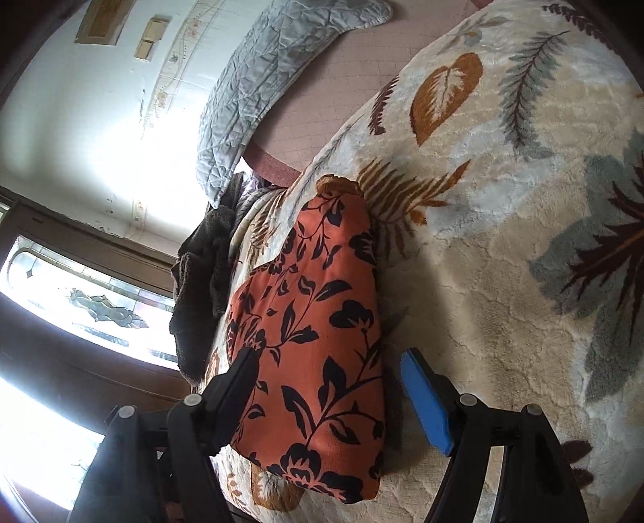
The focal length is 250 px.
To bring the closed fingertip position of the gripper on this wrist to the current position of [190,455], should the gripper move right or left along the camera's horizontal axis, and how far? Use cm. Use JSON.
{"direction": "left", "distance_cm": 3.9}

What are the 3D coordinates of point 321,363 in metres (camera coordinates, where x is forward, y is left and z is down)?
(0.154, 0.003, 0.051)

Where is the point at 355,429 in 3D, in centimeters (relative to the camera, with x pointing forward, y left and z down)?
(12.8, -1.7, 8.6)

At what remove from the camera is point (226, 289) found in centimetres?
65.7

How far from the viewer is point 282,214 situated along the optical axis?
0.51 meters

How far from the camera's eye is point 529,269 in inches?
4.26

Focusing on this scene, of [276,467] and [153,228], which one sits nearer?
[276,467]

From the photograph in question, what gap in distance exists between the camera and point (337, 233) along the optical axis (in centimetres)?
20.9

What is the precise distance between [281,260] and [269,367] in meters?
0.12

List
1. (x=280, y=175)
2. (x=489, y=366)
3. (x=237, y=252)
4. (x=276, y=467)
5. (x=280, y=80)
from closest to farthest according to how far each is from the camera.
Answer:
(x=489, y=366) → (x=276, y=467) → (x=280, y=80) → (x=280, y=175) → (x=237, y=252)

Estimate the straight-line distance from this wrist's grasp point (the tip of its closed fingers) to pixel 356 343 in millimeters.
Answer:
32

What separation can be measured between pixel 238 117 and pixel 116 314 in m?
1.09

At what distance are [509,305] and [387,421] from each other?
0.11m

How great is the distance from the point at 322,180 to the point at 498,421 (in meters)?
0.24

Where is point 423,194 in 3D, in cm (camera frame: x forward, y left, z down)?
(19.7, -8.6, -7.8)

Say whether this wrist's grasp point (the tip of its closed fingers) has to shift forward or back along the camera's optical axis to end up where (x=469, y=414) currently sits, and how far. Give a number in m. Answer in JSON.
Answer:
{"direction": "back", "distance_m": 0.063}

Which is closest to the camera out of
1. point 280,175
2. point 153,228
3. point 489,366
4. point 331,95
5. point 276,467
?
point 489,366

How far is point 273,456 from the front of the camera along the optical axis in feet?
0.48

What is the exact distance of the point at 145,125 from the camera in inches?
24.53

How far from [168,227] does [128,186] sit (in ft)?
1.11

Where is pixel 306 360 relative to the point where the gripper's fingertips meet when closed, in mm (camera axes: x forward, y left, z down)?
(37, 15, 17)

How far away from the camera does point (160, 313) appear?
1049mm

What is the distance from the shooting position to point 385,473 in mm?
132

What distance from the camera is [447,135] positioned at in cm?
19.3

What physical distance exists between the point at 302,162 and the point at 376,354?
20.74 inches

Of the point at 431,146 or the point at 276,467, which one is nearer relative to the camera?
the point at 276,467

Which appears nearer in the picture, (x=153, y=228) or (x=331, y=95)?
(x=331, y=95)
